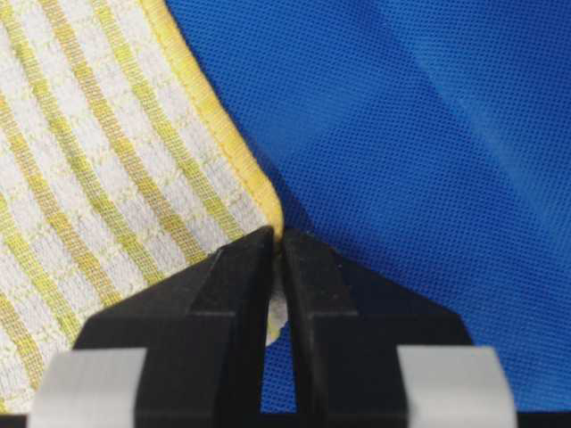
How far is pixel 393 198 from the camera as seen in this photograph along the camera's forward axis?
0.151 metres

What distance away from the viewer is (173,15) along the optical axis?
17.1cm

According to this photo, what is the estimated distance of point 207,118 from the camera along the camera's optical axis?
6.47 inches

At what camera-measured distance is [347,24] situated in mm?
155

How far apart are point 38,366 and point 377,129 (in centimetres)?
11.0

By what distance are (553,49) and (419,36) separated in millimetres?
35

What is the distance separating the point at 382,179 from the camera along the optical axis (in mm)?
152

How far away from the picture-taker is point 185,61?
0.544ft

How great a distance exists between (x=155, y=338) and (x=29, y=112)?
10.8cm

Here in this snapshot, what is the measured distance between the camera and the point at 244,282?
0.103 metres

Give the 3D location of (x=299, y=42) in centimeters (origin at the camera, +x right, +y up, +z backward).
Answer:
(0.5, 4.8, -15.5)

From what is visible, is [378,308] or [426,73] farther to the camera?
[426,73]

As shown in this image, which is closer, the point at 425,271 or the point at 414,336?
the point at 414,336

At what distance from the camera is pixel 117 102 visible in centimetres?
16.3

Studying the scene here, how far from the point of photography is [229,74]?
154 millimetres

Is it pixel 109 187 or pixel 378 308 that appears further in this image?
pixel 109 187

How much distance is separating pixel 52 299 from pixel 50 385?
0.093m

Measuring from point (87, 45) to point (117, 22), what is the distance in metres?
0.011

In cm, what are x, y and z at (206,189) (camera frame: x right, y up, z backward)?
(-2.1, 0.9, -16.2)

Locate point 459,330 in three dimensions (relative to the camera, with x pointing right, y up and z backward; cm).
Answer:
(2.5, -1.5, -8.1)

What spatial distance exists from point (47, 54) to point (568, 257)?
0.496ft
